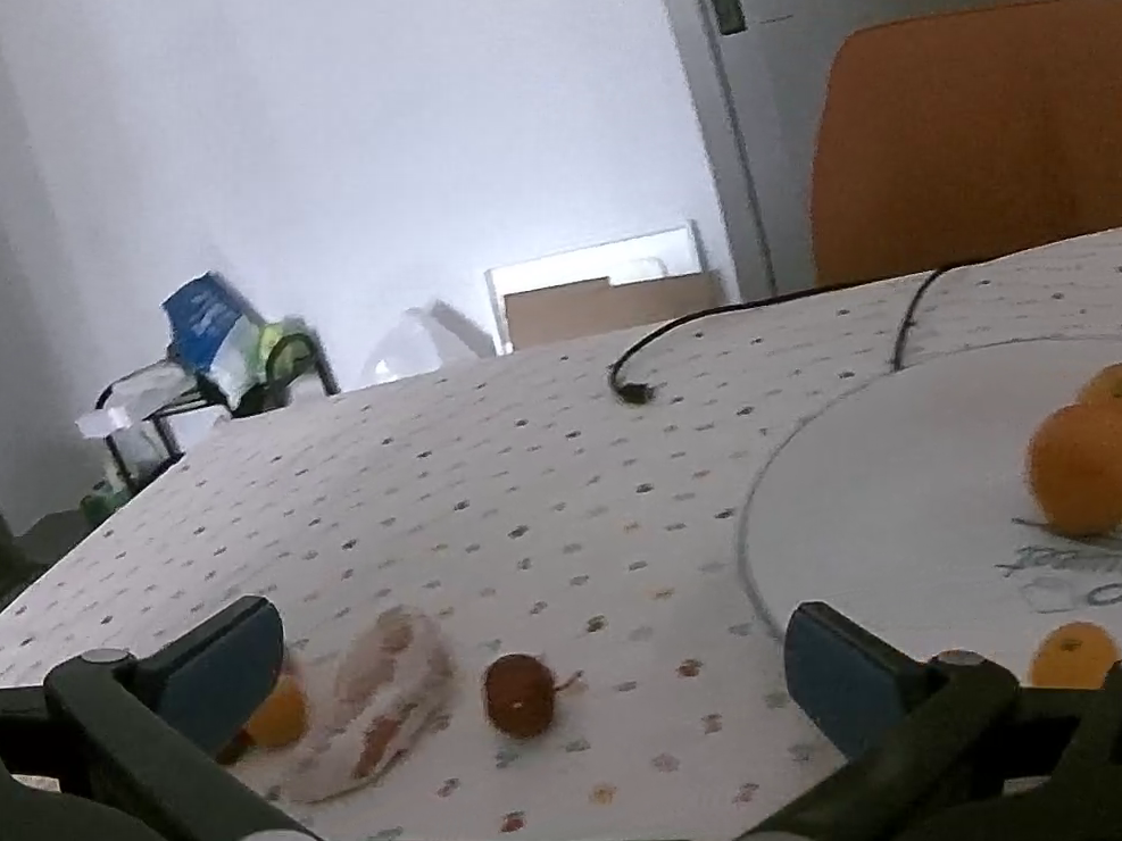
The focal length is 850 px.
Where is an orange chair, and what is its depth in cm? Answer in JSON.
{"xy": [1063, 133], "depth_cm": 58.6}
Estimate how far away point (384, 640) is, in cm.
27.8
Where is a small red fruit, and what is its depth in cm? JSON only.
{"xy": [520, 696], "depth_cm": 23.6}
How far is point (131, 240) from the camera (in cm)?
202.0
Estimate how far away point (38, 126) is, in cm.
194.1
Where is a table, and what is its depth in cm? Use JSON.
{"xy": [506, 474], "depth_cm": 40.8}
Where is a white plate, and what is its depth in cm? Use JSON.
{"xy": [870, 508], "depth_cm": 26.3}
